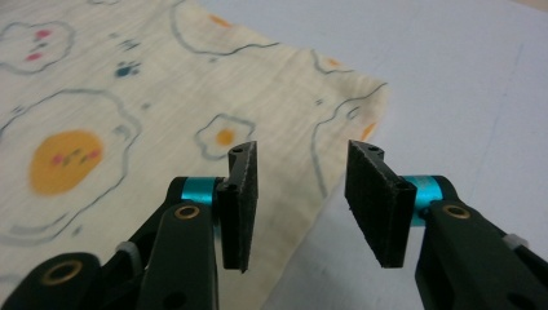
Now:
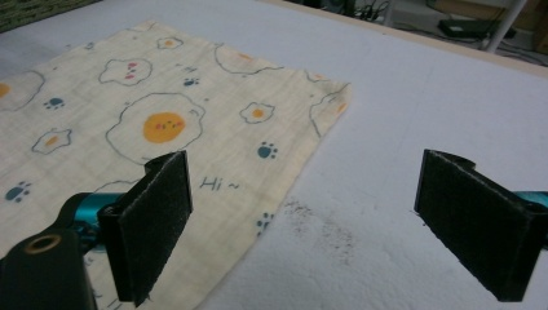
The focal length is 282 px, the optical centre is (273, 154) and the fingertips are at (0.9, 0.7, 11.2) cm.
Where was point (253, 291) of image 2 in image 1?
out of view
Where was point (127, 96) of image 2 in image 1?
[20, 95]
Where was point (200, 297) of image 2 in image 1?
out of view
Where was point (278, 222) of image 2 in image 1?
out of view
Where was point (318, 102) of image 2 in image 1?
[328, 117]
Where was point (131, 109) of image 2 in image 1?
[20, 121]
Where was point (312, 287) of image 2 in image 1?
out of view
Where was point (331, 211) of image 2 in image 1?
out of view
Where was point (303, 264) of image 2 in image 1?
out of view
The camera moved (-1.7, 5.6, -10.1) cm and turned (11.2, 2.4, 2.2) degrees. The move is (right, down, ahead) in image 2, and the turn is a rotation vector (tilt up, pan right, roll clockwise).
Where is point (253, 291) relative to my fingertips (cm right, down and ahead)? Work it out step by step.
In image 1: out of view, so can't triangulate
Depth ≈ 14.7 cm
Right of the camera = (x - centre x) * depth / focal length = (253 - 273) * 14.7 / 282 = -1.0 cm
Down from the camera = (y - centre y) * depth / focal length = (291 - 154) * 14.7 / 282 = 7.1 cm
From the fingertips = (right, down, depth) - fingertips = (-1.0, 7.1, 14.7) - (0.9, 0.7, 11.2) = (-1.9, 6.4, 3.5) cm
Would closing now pinch that exact spot? no
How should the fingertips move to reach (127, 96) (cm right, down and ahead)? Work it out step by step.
In image 1: (20, 95)
Lens distortion: small
With the camera's turn undone = (20, 95) rotated by (-11.2, -2.4, -2.2) degrees = (2, 160)
Disparity in x = 2 - 127 = -125 px
Pixels from centre = 2 - 273 = -271 px
Depth = (focal length * move right - pixels from centre * move ahead) / disparity = (282 * (-1.7) - (-271) * (-10.1)) / (-125) = (-479.4 - 2737.1) / (-125) = -3216.5 / (-125) = 25.7 cm
Right of the camera ≈ -13.4 cm
Down from the camera ≈ -5.4 cm
From the fingertips = (right, down, depth) - fingertips = (-13.4, -5.4, 25.7) - (0.9, 0.7, 11.2) = (-14.3, -6.1, 14.5) cm
Would closing now pinch that exact spot? no
